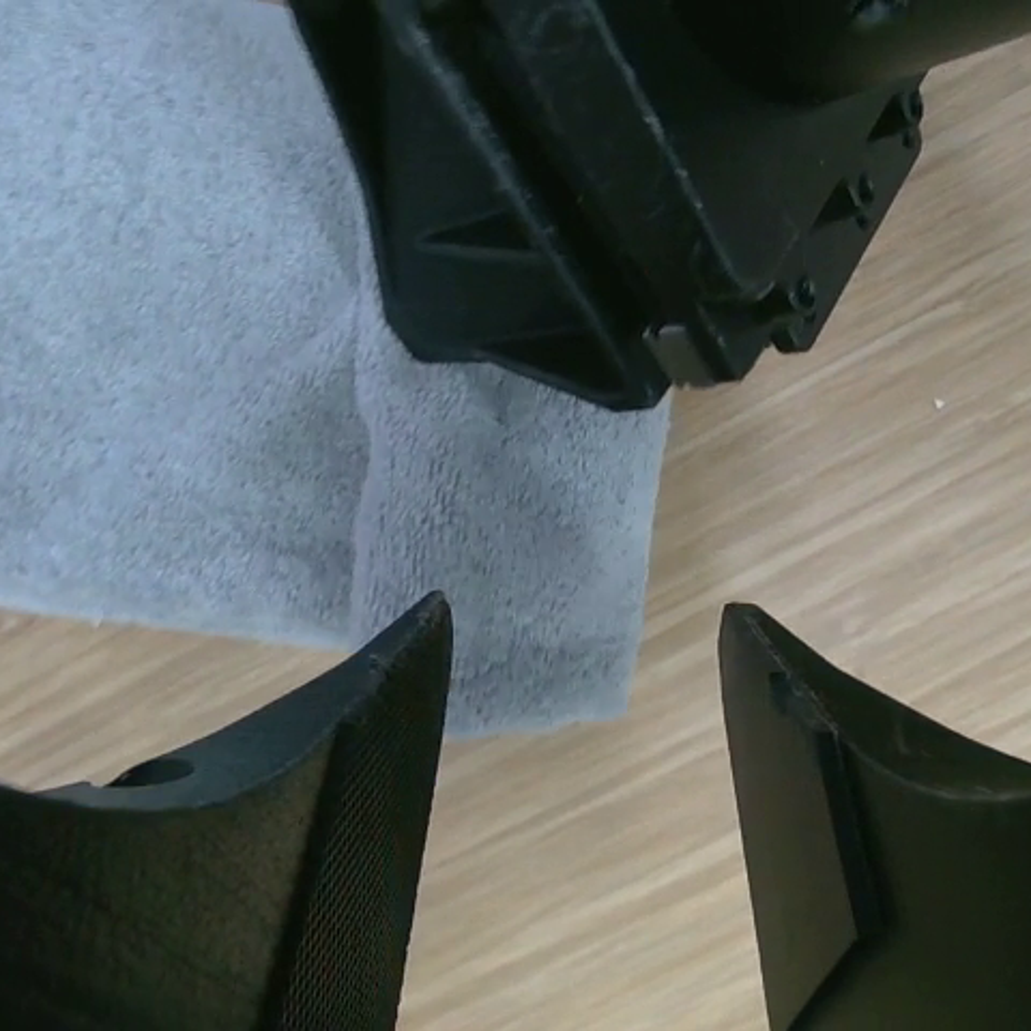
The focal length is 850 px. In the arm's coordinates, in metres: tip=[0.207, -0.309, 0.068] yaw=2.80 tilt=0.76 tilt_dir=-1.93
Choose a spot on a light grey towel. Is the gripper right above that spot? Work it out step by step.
Light grey towel: pixel (183, 428)
Spot straight below the gripper: (592, 589)
Error right in the picture ≈ -0.087 m
Error up in the picture ≈ 0.034 m
Picture right, in the arm's axes = (cos(yaw), sin(yaw)) = (cos(2.80), sin(2.80)) = (-0.942, 0.335)
Picture up, in the arm's axes = (-sin(yaw), cos(yaw)) = (-0.335, -0.942)
Move = error right · picture right + error up · picture up = -0.087 · (-0.942, 0.335) + 0.034 · (-0.335, -0.942) = (0.071, -0.061) m
Goal = tip + move = (0.207, -0.309) + (0.071, -0.061) = (0.278, -0.370) m
Distance to move = √(0.071² + (-0.061)²) = 0.094 m
Lined up (within 0.02 m)? 0.094 ≥ 0.02, so no
